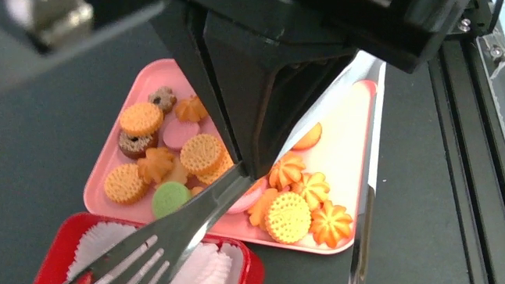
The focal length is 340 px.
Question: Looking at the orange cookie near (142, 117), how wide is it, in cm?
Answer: 4.9cm wide.

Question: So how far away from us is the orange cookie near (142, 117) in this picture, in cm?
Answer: Roughly 38.6cm from the viewpoint.

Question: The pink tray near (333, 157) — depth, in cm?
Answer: Close to 36.1cm.

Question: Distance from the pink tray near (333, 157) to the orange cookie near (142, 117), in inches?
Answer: It comes to 8.7in.

